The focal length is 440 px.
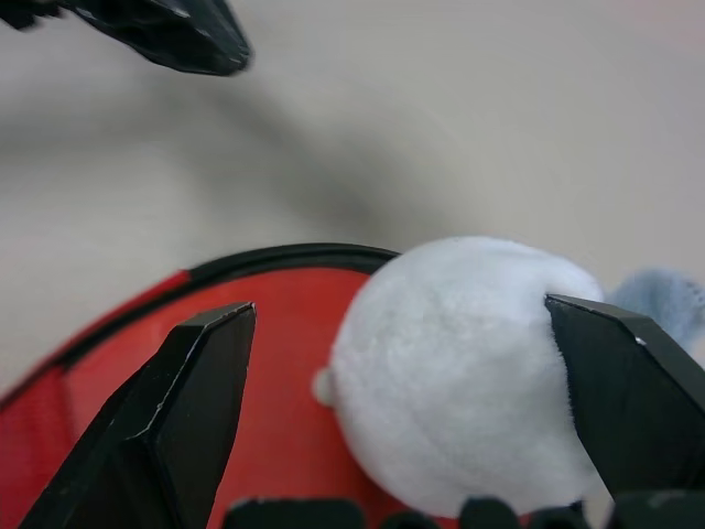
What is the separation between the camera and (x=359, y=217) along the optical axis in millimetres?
222

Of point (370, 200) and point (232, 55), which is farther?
point (370, 200)

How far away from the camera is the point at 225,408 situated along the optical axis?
82 mm

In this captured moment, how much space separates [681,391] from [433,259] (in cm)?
5.7

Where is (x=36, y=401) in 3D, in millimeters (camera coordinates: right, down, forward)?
(-100, 44, 139)

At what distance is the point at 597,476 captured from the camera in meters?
0.090

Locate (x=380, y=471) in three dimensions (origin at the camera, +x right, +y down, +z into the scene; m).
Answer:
(0.008, 0.049, 0.103)

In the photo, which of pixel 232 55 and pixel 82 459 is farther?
pixel 232 55

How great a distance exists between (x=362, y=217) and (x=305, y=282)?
60 millimetres

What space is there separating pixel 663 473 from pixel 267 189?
7.64 inches

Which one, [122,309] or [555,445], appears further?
[122,309]

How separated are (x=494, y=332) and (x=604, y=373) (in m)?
0.021

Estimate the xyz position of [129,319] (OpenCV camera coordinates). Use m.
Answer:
(-0.080, 0.020, 0.159)

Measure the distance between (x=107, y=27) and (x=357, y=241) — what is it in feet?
0.423

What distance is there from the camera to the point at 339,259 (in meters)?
0.188

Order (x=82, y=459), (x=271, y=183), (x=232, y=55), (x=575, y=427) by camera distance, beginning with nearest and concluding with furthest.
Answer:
1. (x=82, y=459)
2. (x=575, y=427)
3. (x=232, y=55)
4. (x=271, y=183)

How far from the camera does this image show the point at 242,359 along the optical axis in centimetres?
9.5

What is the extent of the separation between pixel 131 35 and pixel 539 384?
14.9 cm

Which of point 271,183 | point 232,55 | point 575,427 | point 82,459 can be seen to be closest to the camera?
point 82,459

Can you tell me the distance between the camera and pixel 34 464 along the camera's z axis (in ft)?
0.422

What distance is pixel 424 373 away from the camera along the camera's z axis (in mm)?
96

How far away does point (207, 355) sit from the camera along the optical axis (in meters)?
0.075

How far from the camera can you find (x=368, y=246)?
200mm
